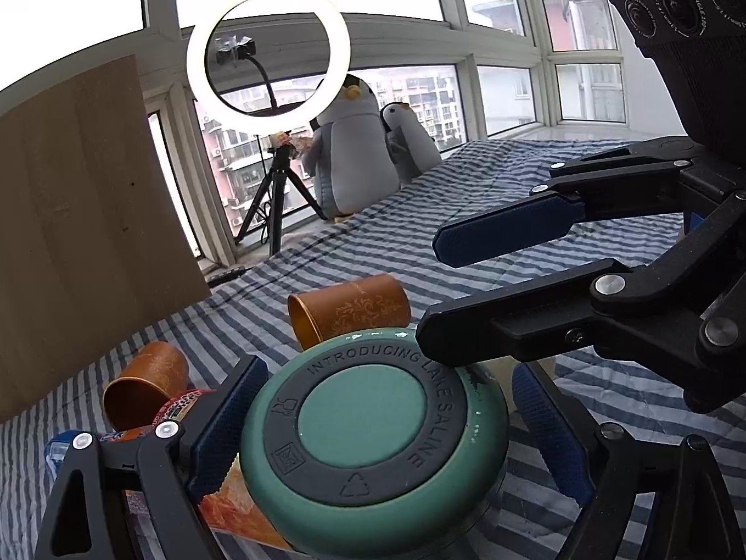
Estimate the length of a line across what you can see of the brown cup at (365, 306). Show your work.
Physical size: about 10.0 cm
Opposite edges: (291, 323), (407, 297)
Size in pixels = sqrt((407 - 291)^2 + (323 - 297)^2) = 119 px
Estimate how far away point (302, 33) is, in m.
0.53
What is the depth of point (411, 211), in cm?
57.1
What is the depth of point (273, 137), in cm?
49.6
